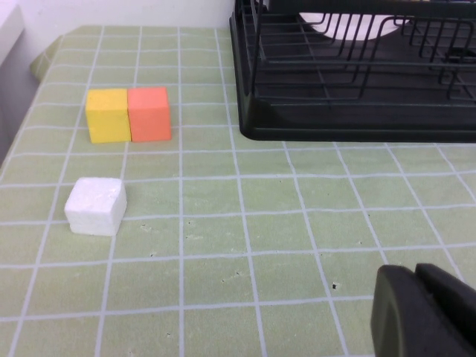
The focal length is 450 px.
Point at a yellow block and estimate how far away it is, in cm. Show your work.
Pixel: (106, 104)
Edges: (106, 89), (109, 142)
Span in pixels = √((109 − 106)² + (142 − 89)²) = 53 px
True span ≈ 4.9 cm
Depth = focal length × true span ÷ span in pixels = 450 × 4.9 ÷ 53 = 41.6 cm
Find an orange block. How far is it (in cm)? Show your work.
Pixel: (147, 103)
Edges: (147, 88), (151, 140)
Span in pixels = √((151 − 147)² + (140 − 88)²) = 52 px
True span ≈ 4.9 cm
Depth = focal length × true span ÷ span in pixels = 450 × 4.9 ÷ 52 = 42.4 cm
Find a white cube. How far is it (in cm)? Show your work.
Pixel: (94, 208)
Edges: (65, 206), (126, 206)
Span in pixels = 126 − 65 = 61 px
True span ≈ 4.5 cm
Depth = focal length × true span ÷ span in pixels = 450 × 4.5 ÷ 61 = 33.2 cm
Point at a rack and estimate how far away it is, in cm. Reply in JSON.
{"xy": [400, 85], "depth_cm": 47.2}
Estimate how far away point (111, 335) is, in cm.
27.7
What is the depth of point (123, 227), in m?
0.343
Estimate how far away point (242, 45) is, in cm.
53.1
